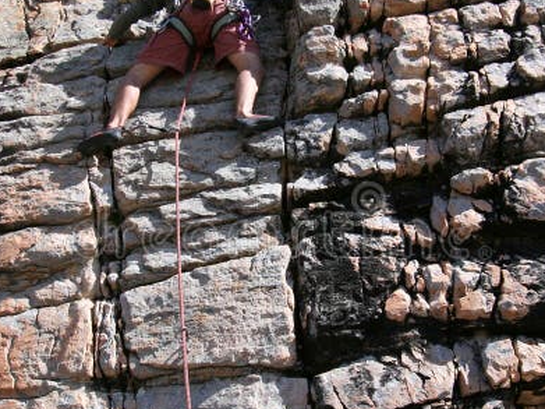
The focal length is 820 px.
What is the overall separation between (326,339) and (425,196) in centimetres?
115

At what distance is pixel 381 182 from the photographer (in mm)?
5308

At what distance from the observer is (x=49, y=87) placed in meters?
6.15

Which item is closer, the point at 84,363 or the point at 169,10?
the point at 84,363

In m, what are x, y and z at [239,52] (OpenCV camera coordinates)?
(-0.24, -1.11, 6.01)

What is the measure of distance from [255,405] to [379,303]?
0.95 meters

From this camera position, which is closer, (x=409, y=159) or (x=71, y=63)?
(x=409, y=159)

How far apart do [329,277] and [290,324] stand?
0.37 m

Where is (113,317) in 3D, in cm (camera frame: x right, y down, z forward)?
(-101, 72, 520)

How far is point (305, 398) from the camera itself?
482cm

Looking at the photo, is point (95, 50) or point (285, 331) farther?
point (95, 50)

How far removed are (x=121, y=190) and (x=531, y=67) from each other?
2.84 m

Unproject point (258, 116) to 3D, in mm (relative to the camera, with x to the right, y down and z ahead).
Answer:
(-95, -600, 5607)

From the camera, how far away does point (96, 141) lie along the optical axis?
5640mm

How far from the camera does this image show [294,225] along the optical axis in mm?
5243

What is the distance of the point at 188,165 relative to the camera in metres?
5.60

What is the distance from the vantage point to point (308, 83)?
5.66 meters

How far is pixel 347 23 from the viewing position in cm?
594

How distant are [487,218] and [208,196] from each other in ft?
5.93

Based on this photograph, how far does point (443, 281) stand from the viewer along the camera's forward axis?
16.0ft

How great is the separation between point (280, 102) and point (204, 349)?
1.94 m
